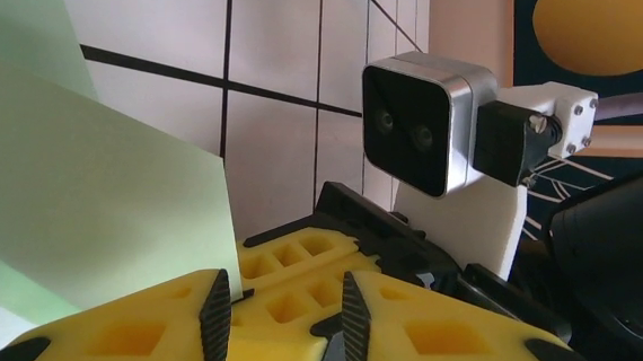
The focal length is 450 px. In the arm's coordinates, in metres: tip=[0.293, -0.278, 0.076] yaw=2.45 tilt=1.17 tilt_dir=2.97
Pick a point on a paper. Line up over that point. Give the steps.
Paper: pixel (97, 204)
Spot straight below the gripper: (173, 270)
Gap right in the picture ~ -0.017 m
Gap up in the picture ~ 0.018 m
Picture right, in the arm's axes = (cos(yaw), sin(yaw)) = (cos(2.45), sin(2.45)) = (-0.770, 0.638)
Picture up, in the arm's axes = (-sin(yaw), cos(yaw)) = (-0.638, -0.770)
Move = gap right * picture right + gap up * picture up = -0.017 * (-0.770, 0.638) + 0.018 * (-0.638, -0.770) = (0.002, -0.025) m
Goal = tip + move = (0.293, -0.278) + (0.002, -0.025) = (0.295, -0.303) m
Distance to move = sqrt(0.002**2 + (-0.025)**2) = 0.025 m
Already lined up (within 0.02 m)? 0.025 >= 0.02, so no
